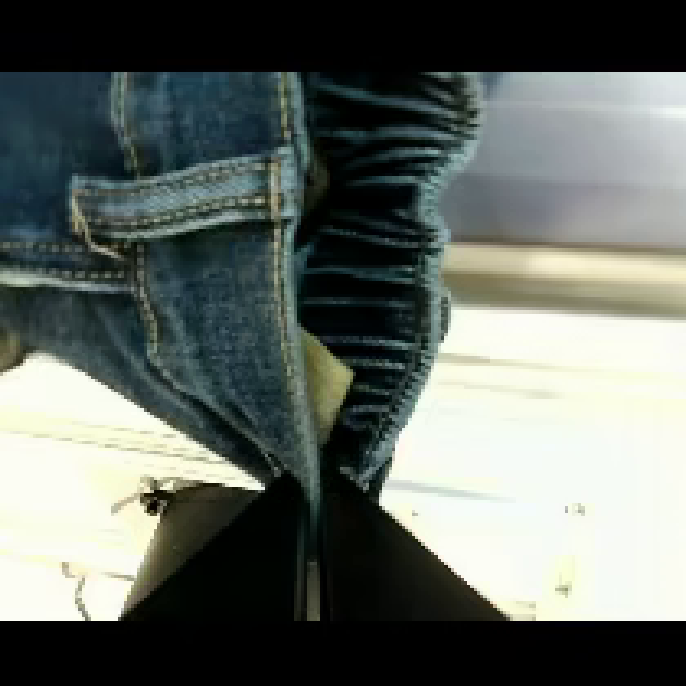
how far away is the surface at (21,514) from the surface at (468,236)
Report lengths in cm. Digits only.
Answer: 34.6
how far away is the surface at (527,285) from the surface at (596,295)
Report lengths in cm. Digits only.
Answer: 2.4
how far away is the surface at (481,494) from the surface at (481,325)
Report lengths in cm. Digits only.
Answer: 12.0
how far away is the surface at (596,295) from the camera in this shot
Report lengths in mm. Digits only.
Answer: 276
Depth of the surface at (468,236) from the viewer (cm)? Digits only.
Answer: 26.6
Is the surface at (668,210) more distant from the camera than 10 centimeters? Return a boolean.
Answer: True
